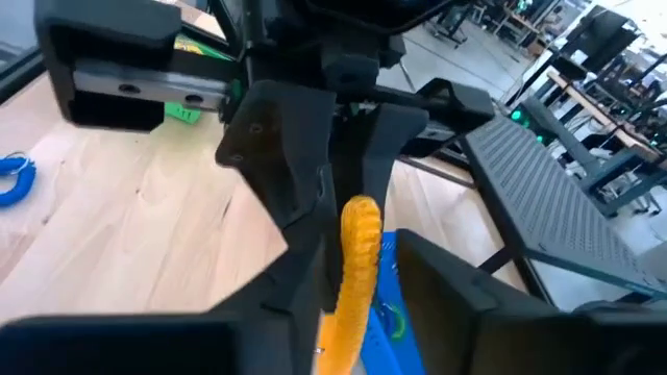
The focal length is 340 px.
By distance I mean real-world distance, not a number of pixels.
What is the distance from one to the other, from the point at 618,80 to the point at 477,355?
416.3 centimetres

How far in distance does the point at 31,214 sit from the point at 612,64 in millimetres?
4367

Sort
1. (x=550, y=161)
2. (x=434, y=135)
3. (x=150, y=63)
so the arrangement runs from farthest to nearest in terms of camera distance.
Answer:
(x=550, y=161), (x=434, y=135), (x=150, y=63)

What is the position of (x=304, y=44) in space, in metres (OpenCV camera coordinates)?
(-0.010, -0.051, 0.121)

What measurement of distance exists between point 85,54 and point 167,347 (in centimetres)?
10.4

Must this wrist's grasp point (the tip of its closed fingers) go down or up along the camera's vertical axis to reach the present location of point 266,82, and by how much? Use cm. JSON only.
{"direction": "up", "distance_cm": 5.1}

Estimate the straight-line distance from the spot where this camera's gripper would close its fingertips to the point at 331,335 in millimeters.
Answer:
40

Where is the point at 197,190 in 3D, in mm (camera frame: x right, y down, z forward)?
(-148, 5, 370)

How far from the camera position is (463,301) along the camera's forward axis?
67mm

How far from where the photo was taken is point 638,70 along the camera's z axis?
309.1 cm

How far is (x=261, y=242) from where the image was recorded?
36.3 cm

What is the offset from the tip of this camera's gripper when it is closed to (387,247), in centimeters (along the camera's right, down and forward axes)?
(5.3, 5.4, 28.4)

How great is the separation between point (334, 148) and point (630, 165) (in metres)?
3.607

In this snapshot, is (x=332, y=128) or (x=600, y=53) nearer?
(x=332, y=128)

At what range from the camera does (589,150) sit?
3.052m

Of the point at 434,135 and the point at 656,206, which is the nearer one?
the point at 434,135

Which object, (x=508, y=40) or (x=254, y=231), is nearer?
(x=254, y=231)

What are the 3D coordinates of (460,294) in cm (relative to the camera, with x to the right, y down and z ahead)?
(2.6, 2.2, 6.8)

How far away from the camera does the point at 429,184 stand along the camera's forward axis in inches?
24.49

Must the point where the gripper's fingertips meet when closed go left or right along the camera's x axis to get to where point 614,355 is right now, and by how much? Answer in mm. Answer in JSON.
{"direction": "right", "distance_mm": 20}

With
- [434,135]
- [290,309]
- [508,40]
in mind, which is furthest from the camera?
[508,40]

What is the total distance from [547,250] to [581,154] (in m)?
3.315

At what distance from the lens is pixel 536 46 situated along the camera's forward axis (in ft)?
15.406

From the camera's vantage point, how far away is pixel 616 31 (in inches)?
129.74

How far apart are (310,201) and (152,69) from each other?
2.72 inches

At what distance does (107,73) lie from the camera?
105 mm

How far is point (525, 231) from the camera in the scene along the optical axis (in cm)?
32.1
